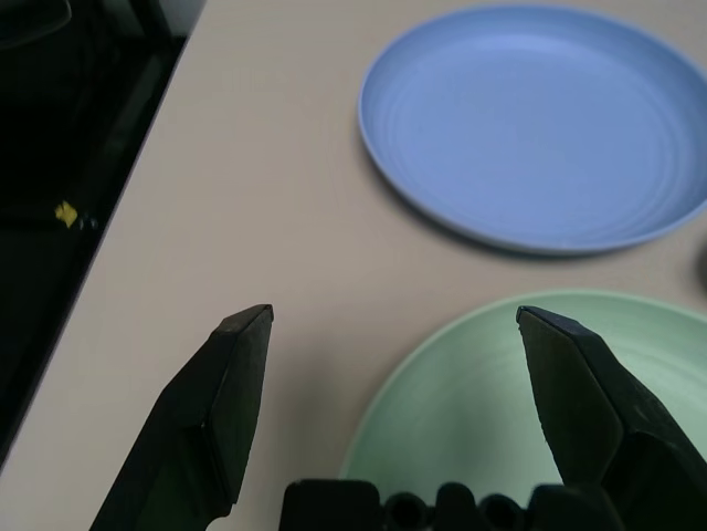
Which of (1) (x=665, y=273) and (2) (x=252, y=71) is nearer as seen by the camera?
(1) (x=665, y=273)

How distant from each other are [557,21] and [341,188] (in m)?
0.179

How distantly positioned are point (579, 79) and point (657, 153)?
7.0 centimetres

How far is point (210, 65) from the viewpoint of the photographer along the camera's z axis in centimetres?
31.3

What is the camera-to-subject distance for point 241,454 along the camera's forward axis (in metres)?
0.094

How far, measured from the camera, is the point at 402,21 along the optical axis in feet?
1.058

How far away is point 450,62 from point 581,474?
262 millimetres

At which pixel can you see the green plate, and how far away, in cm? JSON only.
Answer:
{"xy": [497, 409], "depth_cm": 17.6}

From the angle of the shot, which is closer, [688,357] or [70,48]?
[688,357]

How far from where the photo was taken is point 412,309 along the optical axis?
20.2 cm

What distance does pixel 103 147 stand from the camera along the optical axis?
81.0 cm

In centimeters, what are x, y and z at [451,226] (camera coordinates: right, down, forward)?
(4.5, -2.1, 20.3)

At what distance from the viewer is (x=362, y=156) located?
25.3cm

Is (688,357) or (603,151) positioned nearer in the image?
(688,357)

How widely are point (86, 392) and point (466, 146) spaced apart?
229 mm

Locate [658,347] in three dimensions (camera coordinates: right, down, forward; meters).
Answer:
(0.130, 0.033, 0.184)

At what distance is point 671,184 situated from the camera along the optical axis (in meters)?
0.216

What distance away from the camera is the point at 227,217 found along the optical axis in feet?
0.783
